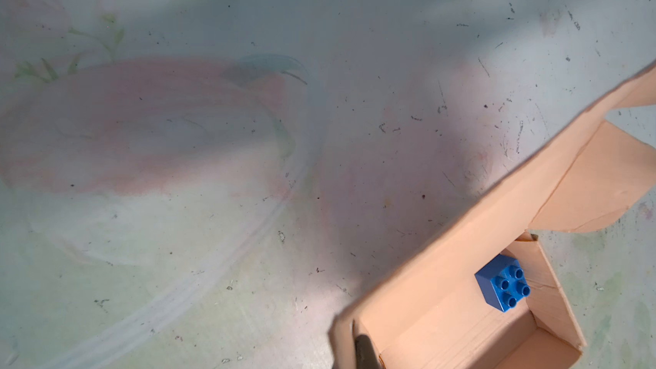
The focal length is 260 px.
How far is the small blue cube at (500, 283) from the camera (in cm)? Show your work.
Physical size ≈ 3.7 cm
Edge pixels: (482, 292), (523, 272)
Apparent size = √((523 − 482)² + (292 − 272)²) = 46 px
Distance = focal length × physical size / apparent size = 260 × 3.7 / 46 = 20.9 cm
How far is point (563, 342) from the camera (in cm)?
23.2
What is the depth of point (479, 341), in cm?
23.5
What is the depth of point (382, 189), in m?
0.209
